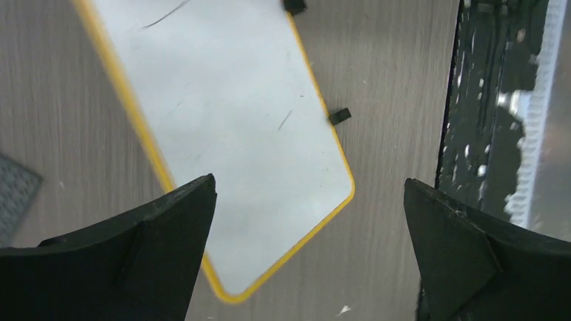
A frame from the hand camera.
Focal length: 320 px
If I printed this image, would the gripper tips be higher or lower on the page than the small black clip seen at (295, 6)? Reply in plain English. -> In the image, the gripper tips appear lower than the small black clip seen at (295, 6).
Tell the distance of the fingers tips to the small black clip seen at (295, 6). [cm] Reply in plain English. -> roughly 28.0cm
